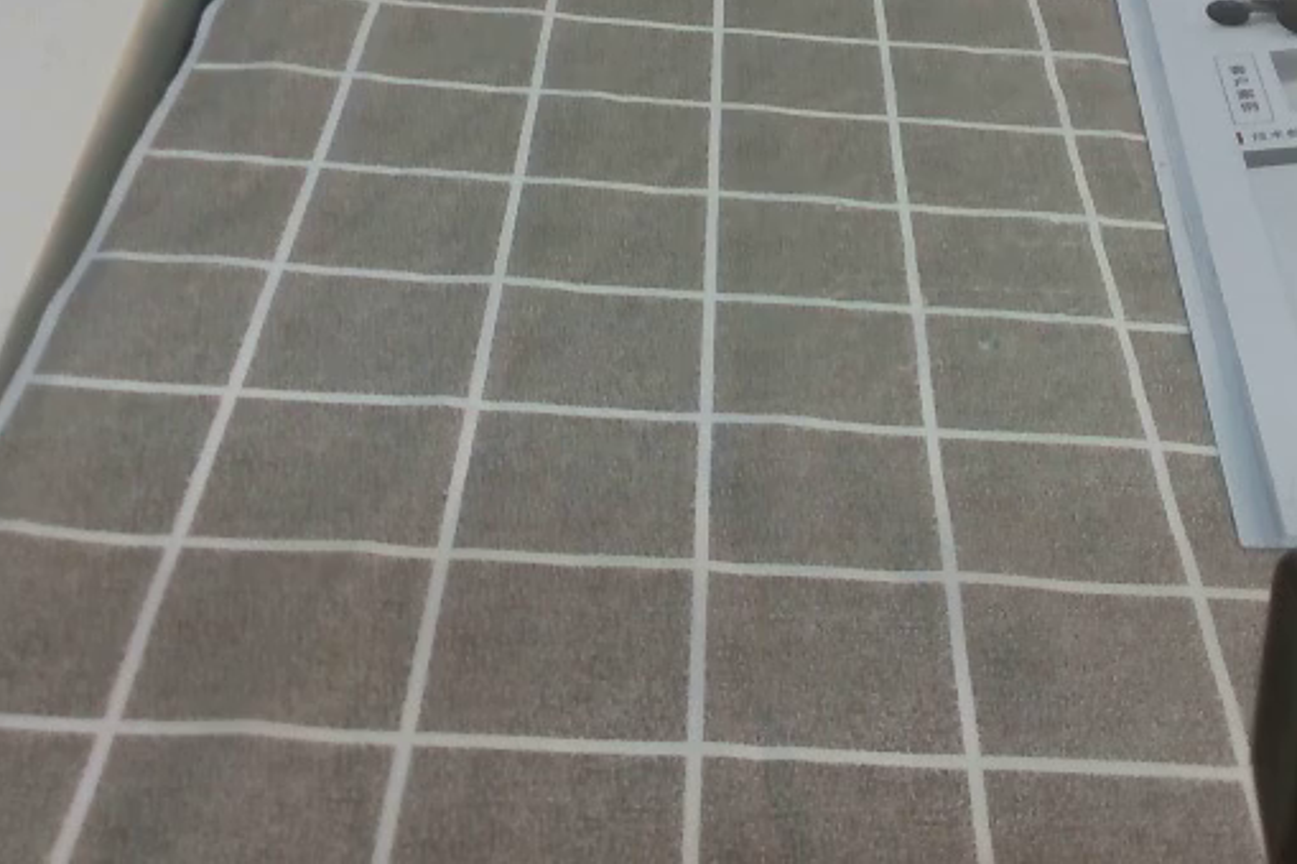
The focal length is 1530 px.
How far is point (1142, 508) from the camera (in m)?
0.34
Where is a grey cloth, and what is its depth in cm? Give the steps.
Position in the image: (615, 358)
Endpoints: (57, 323), (1183, 323)
Span in pixels = 1183 - 57 = 1126 px
Real span: about 26.7 cm
Depth = focal length * real span / span in pixels = 1530 * 26.7 / 1126 = 36.3 cm
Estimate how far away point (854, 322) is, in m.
0.38
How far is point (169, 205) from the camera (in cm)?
38.3
